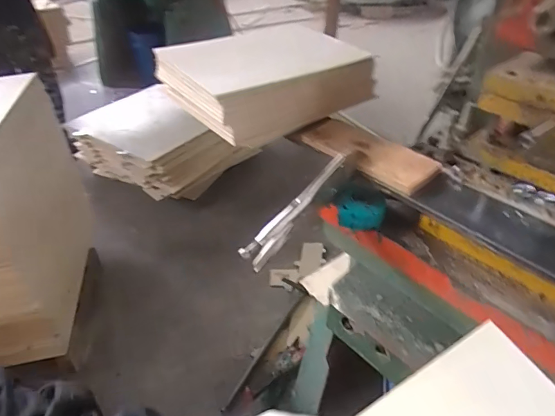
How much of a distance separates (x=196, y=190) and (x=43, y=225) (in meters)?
0.664

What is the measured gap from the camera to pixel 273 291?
1.572 metres

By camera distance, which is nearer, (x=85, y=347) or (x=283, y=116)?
(x=283, y=116)

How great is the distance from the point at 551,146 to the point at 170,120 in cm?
197.6

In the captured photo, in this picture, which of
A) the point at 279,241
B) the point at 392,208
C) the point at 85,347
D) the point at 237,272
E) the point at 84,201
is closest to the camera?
the point at 279,241

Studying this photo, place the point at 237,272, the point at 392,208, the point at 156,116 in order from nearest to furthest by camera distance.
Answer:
the point at 392,208, the point at 237,272, the point at 156,116

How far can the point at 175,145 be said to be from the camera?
6.644ft

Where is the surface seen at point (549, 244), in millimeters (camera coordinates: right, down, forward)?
(336, 45, 509)

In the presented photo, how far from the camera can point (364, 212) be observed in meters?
0.574

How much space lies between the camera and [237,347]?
1411 millimetres

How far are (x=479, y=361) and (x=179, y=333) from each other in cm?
121.9

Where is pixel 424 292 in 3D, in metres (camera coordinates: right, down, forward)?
(0.207, 0.119, 0.588)

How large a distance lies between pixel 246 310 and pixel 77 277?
725 mm

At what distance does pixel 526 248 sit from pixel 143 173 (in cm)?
170.8

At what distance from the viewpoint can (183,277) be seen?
1.607 meters

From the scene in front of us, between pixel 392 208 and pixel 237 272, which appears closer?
pixel 392 208

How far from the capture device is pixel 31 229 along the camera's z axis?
1704mm

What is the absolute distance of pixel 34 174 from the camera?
1647 millimetres

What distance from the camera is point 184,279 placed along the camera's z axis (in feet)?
5.247

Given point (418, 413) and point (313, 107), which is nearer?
point (418, 413)

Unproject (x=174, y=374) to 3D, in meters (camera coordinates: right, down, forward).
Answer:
(-0.335, 0.544, 1.388)

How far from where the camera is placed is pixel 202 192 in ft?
7.029

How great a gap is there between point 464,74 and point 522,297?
52.7 centimetres
